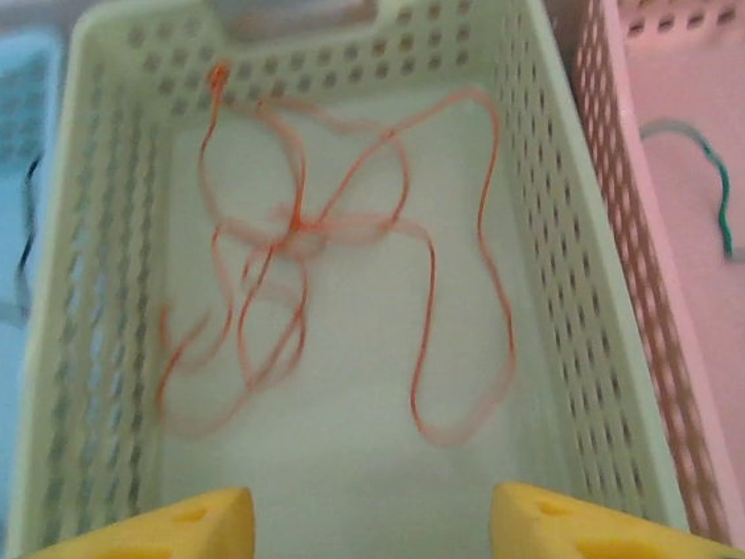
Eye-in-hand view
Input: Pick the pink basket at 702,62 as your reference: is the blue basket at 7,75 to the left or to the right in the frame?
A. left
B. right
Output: A. left
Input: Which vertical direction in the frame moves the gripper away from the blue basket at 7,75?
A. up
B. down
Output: B. down
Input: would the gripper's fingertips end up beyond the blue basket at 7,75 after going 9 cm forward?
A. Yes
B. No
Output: B. No
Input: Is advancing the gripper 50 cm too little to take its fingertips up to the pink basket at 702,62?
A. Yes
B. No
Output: B. No
